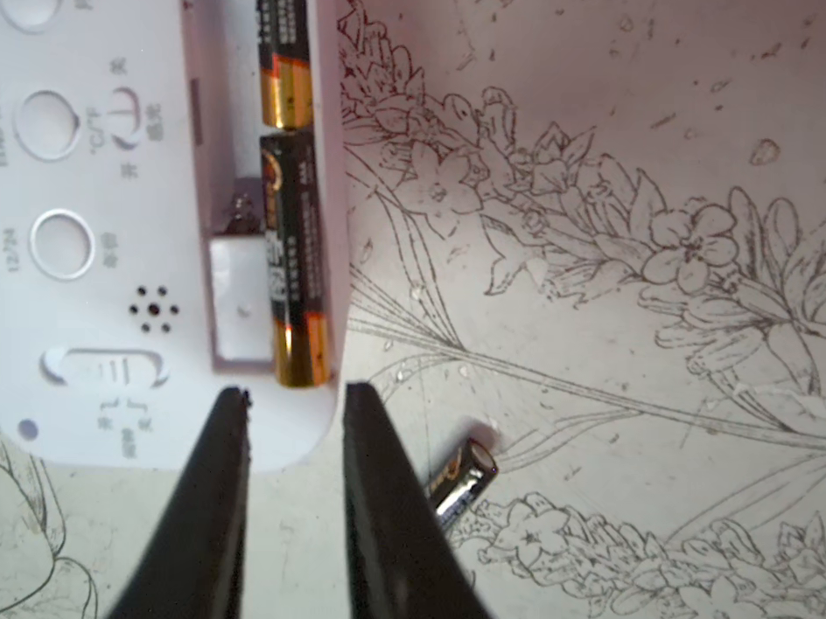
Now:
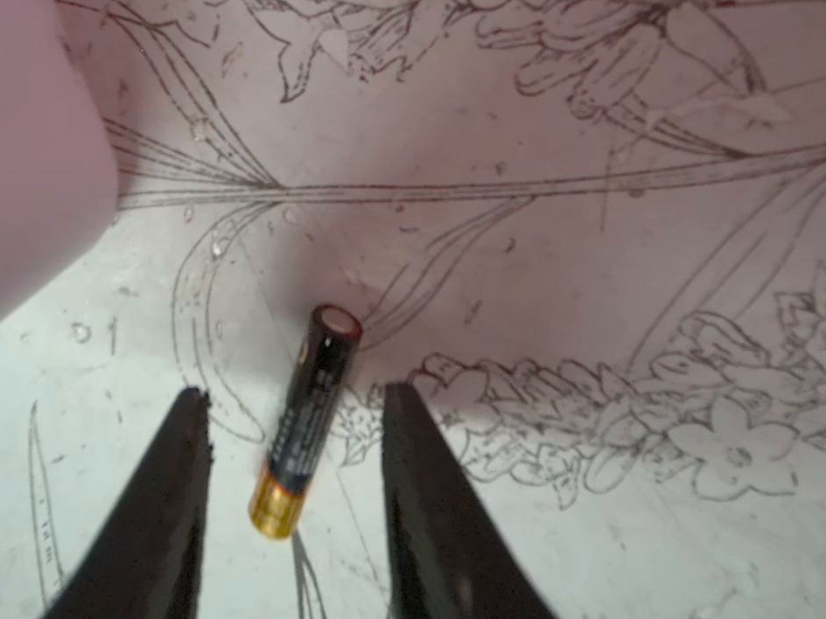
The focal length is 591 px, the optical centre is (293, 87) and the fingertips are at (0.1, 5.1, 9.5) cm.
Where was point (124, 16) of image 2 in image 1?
[387, 197]
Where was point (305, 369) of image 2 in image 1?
[448, 479]
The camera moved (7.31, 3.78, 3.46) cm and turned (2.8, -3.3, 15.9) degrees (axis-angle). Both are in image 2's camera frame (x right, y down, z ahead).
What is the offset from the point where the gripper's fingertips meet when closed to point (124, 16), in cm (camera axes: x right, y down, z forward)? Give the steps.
Match in image 1: (387, 197)
Lens distortion: small
Without the rotation = (387, 197) rotated by (-2.8, 3.3, -15.9) degrees = (454, 193)
Parallax in x = 454 - 124 = 330 px
Pixels from centre = 454 - 293 = 161 px
Depth = (focal length * move right - pixels from centre * move ahead) / parallax = (591 * 7.31 - 161 * 3.46) / 330 = (4320.21 - 557.06) / 330 = 3763.15 / 330 = 11.4 cm
Right of the camera = (x - centre x) * depth / focal length = (124 - 293) * 11.4 / 591 = -3.3 cm
Down from the camera = (y - centre y) * depth / focal length = (16 - 87) * 11.4 / 591 = -1.4 cm
Offset = (right, down, depth) - fingertips = (-3.3, -1.4, 11.4) - (0.1, 5.1, 9.5) = (-3.4, -6.5, 1.9) cm
Would closing now pinch that exact spot? no
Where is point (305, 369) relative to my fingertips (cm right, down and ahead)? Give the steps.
Match in image 1: (448, 479)
Lens distortion: small
Without the rotation = (448, 479) rotated by (-2.8, 3.3, -15.9) degrees = (603, 465)
Parallax in x = 603 - 305 = 298 px
Pixels from centre = 603 - 293 = 310 px
Depth = (focal length * move right - pixels from centre * move ahead) / parallax = (591 * 7.31 - 310 * 3.46) / 298 = (4320.21 - 1072.6) / 298 = 3247.61 / 298 = 10.9 cm
Right of the camera: about 0.2 cm
Down from the camera: about 4.9 cm
Offset = (right, down, depth) - fingertips = (0.2, 4.9, 10.9) - (0.1, 5.1, 9.5) = (0.1, -0.2, 1.4) cm
Would closing now pinch that exact spot? maybe
